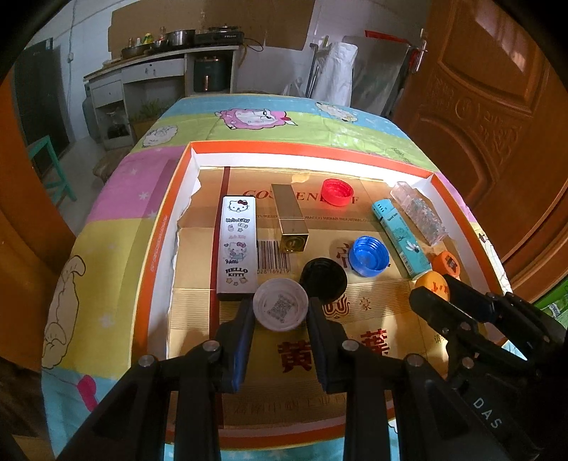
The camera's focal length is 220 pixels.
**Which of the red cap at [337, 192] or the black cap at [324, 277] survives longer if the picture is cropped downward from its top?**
the black cap

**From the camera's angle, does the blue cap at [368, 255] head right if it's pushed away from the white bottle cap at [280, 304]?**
yes

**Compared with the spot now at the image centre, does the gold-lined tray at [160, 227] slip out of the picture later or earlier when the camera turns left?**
later

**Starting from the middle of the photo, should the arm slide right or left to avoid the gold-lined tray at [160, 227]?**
right

